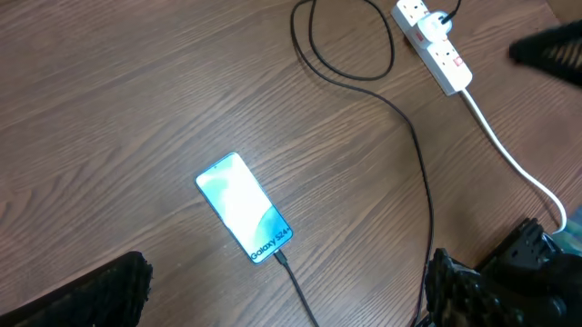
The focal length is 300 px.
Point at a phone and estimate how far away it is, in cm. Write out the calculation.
Location: (229, 186)
Edges: (213, 164), (275, 250)
Span in pixels = sqrt((275 - 213)^2 + (250 - 164)^2) = 106 px
Real span: about 15.7 cm
Depth = focal length * real span / span in pixels = 300 * 15.7 / 106 = 44.4 cm
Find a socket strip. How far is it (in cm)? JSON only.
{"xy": [446, 64], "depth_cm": 55.9}
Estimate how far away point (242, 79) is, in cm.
48.2
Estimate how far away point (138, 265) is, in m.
0.090
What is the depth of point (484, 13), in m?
0.644
